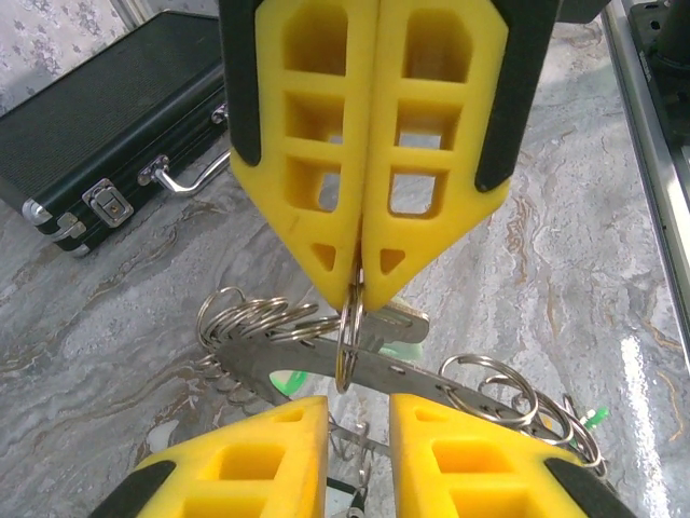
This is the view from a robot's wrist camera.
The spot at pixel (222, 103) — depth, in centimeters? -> 41.9 centimeters
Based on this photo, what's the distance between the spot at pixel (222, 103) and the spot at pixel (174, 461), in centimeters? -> 41.3 centimeters
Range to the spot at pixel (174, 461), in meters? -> 0.065 meters
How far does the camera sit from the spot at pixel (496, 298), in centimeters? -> 26.6 centimeters
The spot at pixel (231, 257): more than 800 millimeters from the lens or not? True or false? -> false
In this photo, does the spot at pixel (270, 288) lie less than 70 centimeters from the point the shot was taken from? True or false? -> true
